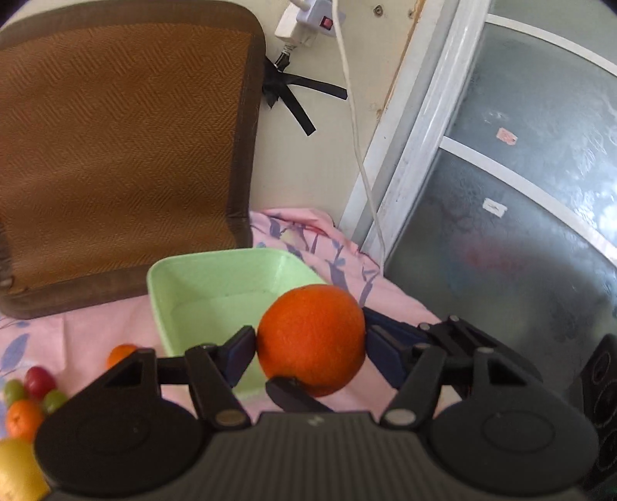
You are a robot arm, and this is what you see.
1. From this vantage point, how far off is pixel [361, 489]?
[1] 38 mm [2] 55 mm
1
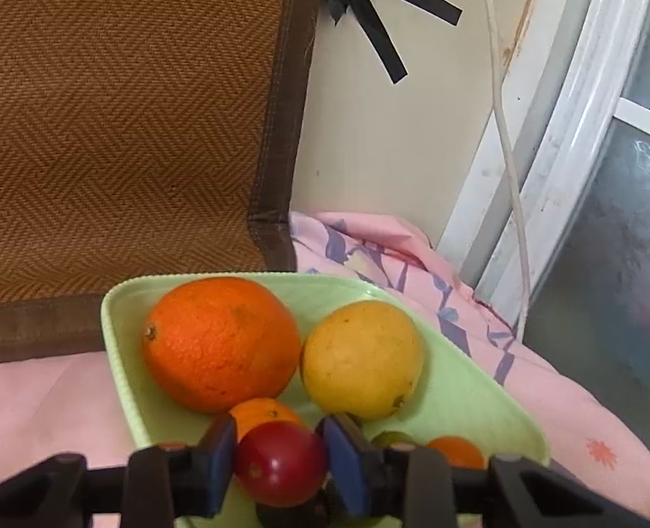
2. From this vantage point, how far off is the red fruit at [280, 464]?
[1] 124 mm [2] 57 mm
1
